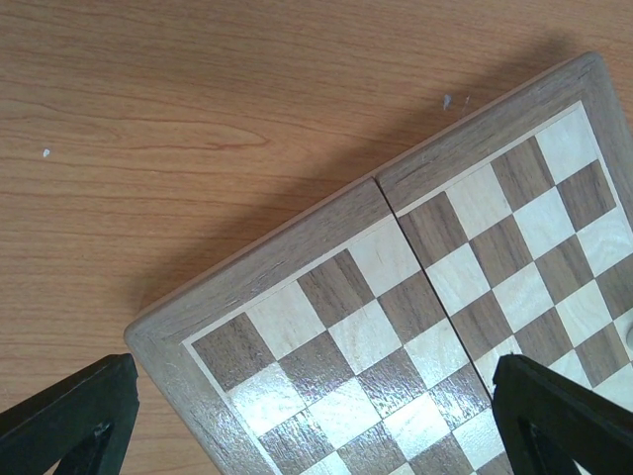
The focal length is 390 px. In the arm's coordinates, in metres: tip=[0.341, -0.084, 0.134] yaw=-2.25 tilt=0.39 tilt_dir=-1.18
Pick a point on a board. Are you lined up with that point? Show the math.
Board: at (339, 348)
Going straight down, the gripper lands at: (278, 291)
Offset right in the picture ≈ 0.032 m
Offset up in the picture ≈ -0.031 m
Picture right, in the arm's axes = (cos(yaw), sin(yaw)) = (cos(-2.25), sin(-2.25)) = (-0.628, -0.778)
Picture up, in the arm's axes = (-sin(yaw), cos(yaw)) = (0.778, -0.628)
Move = offset right · picture right + offset up · picture up = 0.032 · (-0.628, -0.778) + (-0.031) · (0.778, -0.628) = (-0.044, -0.005) m
New position = tip + move = (0.341, -0.084) + (-0.044, -0.005) = (0.297, -0.089) m
Length of the move = √((-0.044)² + (-0.005)²) = 0.044 m
Lined up (within 0.02 m)? 0.044 ≥ 0.02, so no
